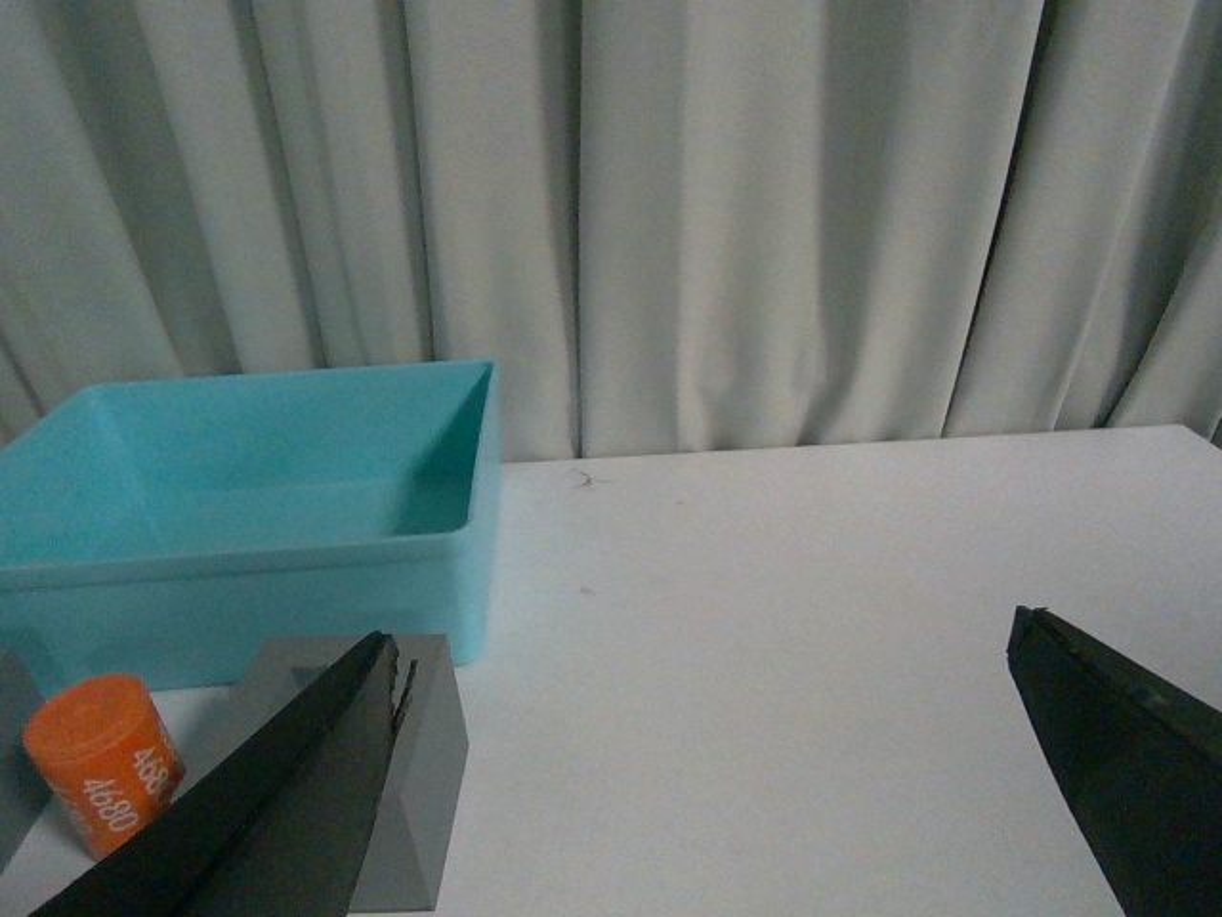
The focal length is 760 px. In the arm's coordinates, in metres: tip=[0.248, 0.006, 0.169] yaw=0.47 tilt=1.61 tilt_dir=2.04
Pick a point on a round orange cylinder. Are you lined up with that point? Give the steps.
Round orange cylinder: pixel (100, 744)
Going straight down, the gripper lands: below the picture
Error right in the picture ≈ -0.233 m
Error up in the picture ≈ 0.149 m
Picture right, in the arm's axes = (cos(yaw), sin(yaw)) = (cos(0.47), sin(0.47)) = (0.892, 0.453)
Picture up, in the arm's axes = (-sin(yaw), cos(yaw)) = (-0.453, 0.892)
Move = error right × picture right + error up × picture up = -0.233 × (0.892, 0.453) + 0.149 × (-0.453, 0.892) = (-0.275, 0.027) m
Goal = tip + move = (0.248, 0.006) + (-0.275, 0.027) = (-0.027, 0.033) m
Length of the move = √((-0.275)² + 0.027²) = 0.276 m
Lined up (within 0.02 m)? 0.276 ≥ 0.02, so no
